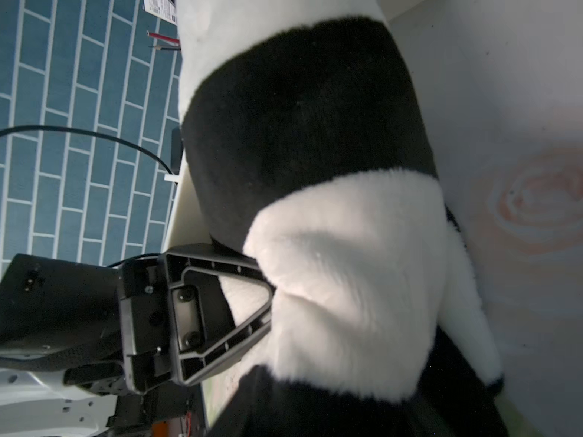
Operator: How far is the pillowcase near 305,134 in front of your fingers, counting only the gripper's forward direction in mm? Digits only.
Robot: 7
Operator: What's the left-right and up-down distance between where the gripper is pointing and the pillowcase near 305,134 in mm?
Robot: left: 4 / up: 79
